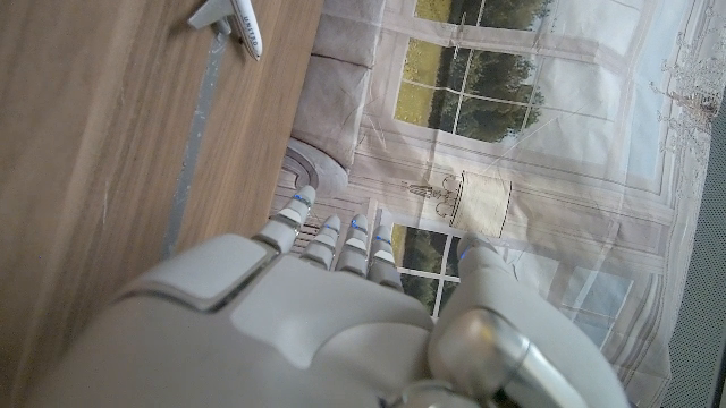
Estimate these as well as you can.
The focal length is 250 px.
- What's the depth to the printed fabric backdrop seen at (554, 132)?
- 487mm
